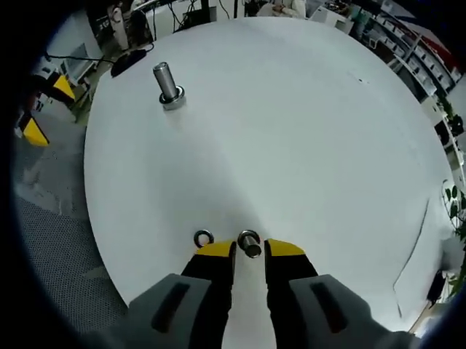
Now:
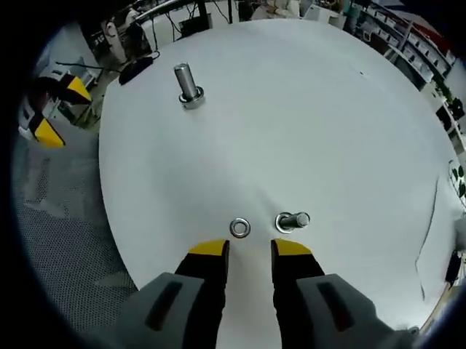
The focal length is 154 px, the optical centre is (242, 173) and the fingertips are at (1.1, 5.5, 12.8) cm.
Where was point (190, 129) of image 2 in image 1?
[167, 132]
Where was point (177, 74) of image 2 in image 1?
[156, 74]
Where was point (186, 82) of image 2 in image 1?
[166, 82]
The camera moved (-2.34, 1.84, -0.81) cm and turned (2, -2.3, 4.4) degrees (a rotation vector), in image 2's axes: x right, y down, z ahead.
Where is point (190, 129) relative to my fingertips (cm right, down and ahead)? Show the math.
Same point in image 1: (167, 132)
Lens distortion: too large to triangulate
Depth by eye ~ 18.7 cm
Right of the camera ~ -6.8 cm
Down from the camera ~ -5.7 cm
Offset = (right, down, depth) - fingertips = (-6.8, -5.7, 18.7) - (1.1, 5.5, 12.8) = (-7.9, -11.2, 5.9) cm
Would the fingertips close on that exact spot? no
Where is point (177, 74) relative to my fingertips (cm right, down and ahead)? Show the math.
Same point in image 1: (156, 74)
Lens distortion: too large to triangulate
Depth by eye ~ 14.8 cm
Right of the camera ~ -8.0 cm
Down from the camera ~ -12.2 cm
Offset = (right, down, depth) - fingertips = (-8.0, -12.2, 14.8) - (1.1, 5.5, 12.8) = (-9.1, -17.7, 2.0) cm
Would the fingertips close on that exact spot? no
